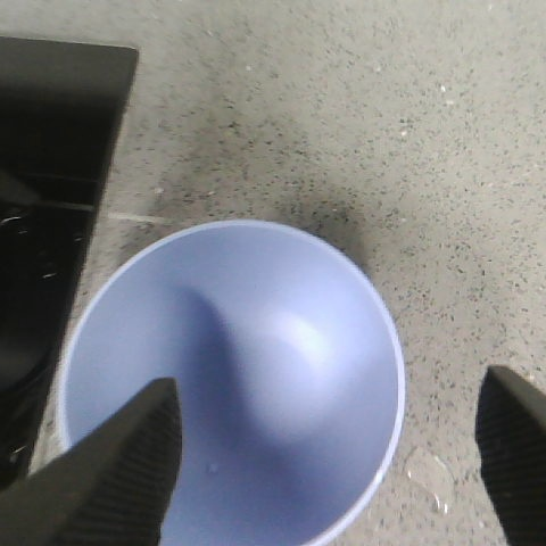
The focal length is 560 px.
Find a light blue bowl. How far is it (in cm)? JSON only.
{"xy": [275, 338], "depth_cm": 30.6}
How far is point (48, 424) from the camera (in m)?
0.307
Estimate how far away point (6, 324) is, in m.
0.321
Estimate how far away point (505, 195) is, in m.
0.336
